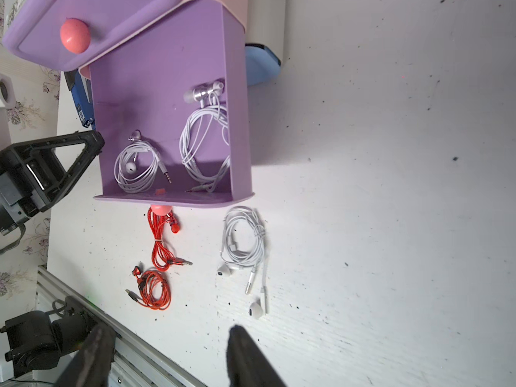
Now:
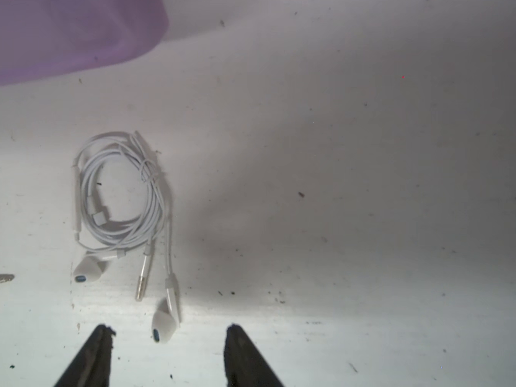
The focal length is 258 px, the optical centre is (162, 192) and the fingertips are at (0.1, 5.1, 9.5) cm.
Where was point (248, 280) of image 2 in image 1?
[307, 303]
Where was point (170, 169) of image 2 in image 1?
[271, 231]
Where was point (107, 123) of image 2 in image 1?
[242, 201]
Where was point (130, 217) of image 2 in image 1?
[247, 250]
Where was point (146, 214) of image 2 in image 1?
[254, 251]
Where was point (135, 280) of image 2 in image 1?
[246, 283]
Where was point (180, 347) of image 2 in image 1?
[265, 326]
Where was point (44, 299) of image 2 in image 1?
[203, 278]
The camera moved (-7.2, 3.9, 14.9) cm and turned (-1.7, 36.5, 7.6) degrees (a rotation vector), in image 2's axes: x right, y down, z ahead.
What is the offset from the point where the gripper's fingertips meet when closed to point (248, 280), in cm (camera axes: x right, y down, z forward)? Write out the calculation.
In image 1: (307, 303)
Lens distortion: small
Without the rotation = (307, 303) rotated by (1.7, -36.5, -7.6) degrees = (140, 273)
Disparity in x = 140 - 248 = -108 px
Pixels from centre = 140 - 162 = -22 px
Depth = (focal length * move right - pixels from centre * move ahead) / disparity = (258 * (-7.2) - (-22) * 14.9) / (-108) = (-1857.6 - (-327.8)) / (-108) = -1529.8 / (-108) = 14.2 cm
Right of the camera ≈ 4.7 cm
Down from the camera ≈ 4.5 cm
From the fingertips = (right, down, depth) - fingertips = (4.7, 4.5, 14.2) - (0.1, 5.1, 9.5) = (4.6, -0.6, 4.7) cm
Between the fingers? no
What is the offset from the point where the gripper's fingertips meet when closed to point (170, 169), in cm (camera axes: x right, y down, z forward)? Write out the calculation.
In image 1: (271, 231)
Lens distortion: small
Without the rotation = (271, 231) rotated by (1.7, -36.5, -7.6) degrees = (103, 218)
Disparity in x = 103 - 170 = -67 px
Pixels from centre = 103 - 162 = -59 px
Depth = (focal length * move right - pixels from centre * move ahead) / disparity = (258 * (-7.2) - (-59) * 14.9) / (-67) = (-1857.6 - (-879.1)) / (-67) = -978.5 / (-67) = 14.6 cm
Right of the camera = (x - centre x) * depth / focal length = (170 - 162) * 14.6 / 258 = 0.5 cm
Down from the camera = (y - centre y) * depth / focal length = (169 - 192) * 14.6 / 258 = -1.3 cm
From the fingertips = (right, down, depth) - fingertips = (0.5, -1.3, 14.6) - (0.1, 5.1, 9.5) = (0.4, -6.4, 5.1) cm
Between the fingers? no
